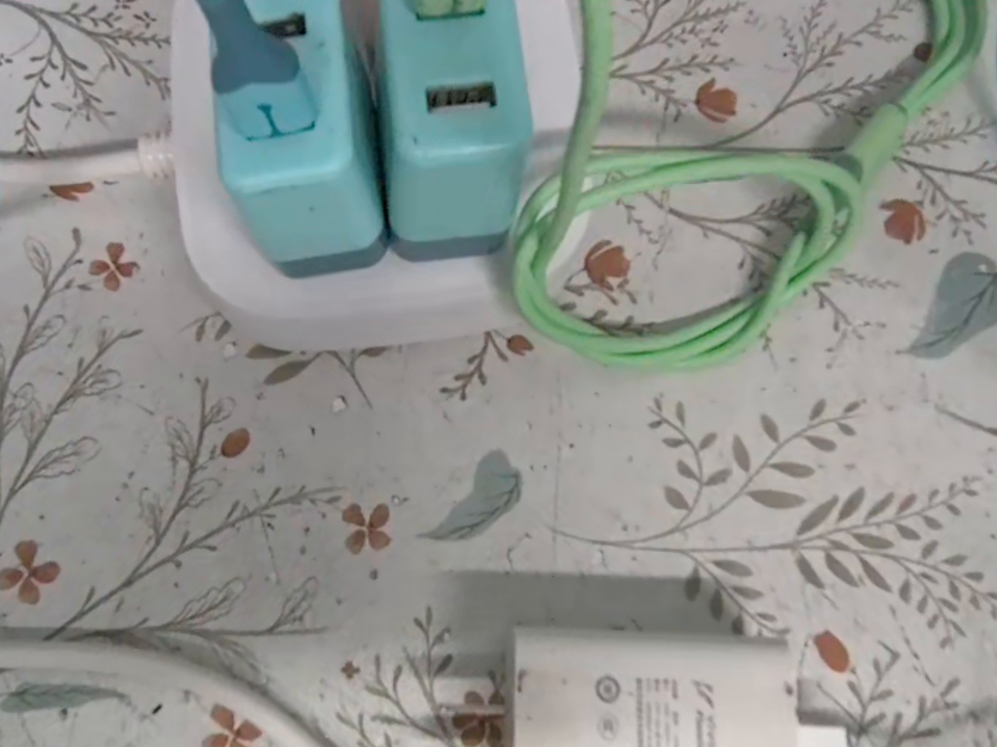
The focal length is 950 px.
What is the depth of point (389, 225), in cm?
20.5
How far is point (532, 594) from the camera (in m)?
0.227
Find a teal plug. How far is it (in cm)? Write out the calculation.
Position in the image: (454, 65)
Edge pixels: (453, 14), (462, 254)
Span in the image = sqrt((462 - 453)^2 + (254 - 14)^2) = 240 px
Real span ≈ 4.5 cm
Distance = focal length * real span / span in the image = 950 * 4.5 / 240 = 17.8 cm
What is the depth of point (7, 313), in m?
0.247
